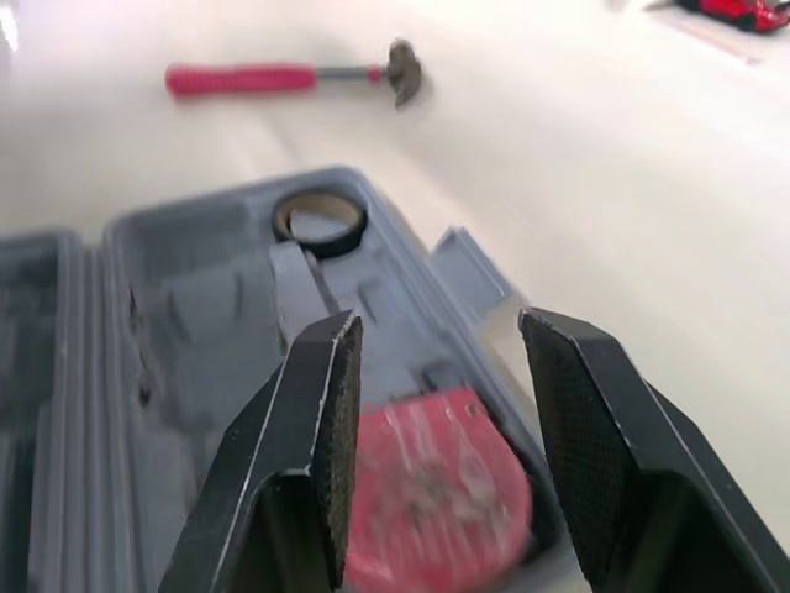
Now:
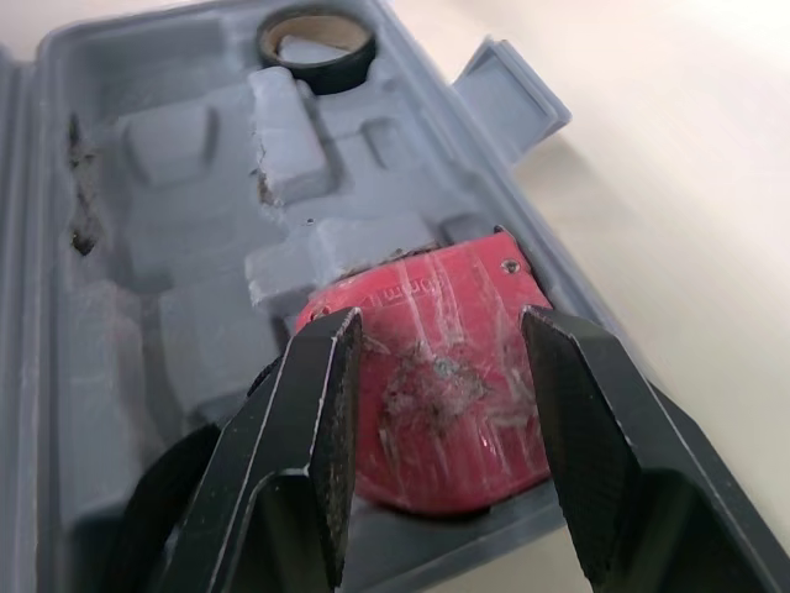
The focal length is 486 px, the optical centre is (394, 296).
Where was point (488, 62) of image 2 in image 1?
[452, 243]
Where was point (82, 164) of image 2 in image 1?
[138, 327]
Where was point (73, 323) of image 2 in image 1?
[147, 466]
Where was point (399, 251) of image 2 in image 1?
[390, 394]
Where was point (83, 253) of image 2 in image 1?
[143, 404]
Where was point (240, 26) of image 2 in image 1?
[258, 206]
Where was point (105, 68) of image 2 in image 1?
[152, 243]
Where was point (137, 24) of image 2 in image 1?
[179, 208]
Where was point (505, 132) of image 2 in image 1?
[466, 297]
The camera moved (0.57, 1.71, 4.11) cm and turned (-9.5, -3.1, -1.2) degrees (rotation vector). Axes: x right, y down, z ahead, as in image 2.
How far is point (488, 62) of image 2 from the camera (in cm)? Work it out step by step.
Same point in image 1: (452, 243)
Lens distortion: small
Without the rotation = (452, 243) rotated by (9.5, 3.1, 1.2) degrees = (483, 160)
Shift in y = 160 - 62 = 98 px
Pixels from centre = 160 - 296 = -136 px
Depth = (focal length * move down - pixels from centre * move ahead) / shift = (486 * 1.71 - (-136) * 4.11) / 98 = (831.06 - (-558.96)) / 98 = 1390.02 / 98 = 14.2 cm
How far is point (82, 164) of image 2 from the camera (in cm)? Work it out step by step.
Same point in image 1: (138, 327)
Lens distortion: small
Without the rotation = (138, 327) rotated by (9.5, 3.1, 1.2) degrees = (170, 241)
Shift in x = 170 - 82 = 88 px
Pixels from centre = 170 - 394 = -224 px
Depth = (focal length * move right - pixels from centre * move ahead) / shift = (486 * 0.57 - (-224) * 4.11) / 88 = (277.02 - (-920.64)) / 88 = 1197.66 / 88 = 13.6 cm
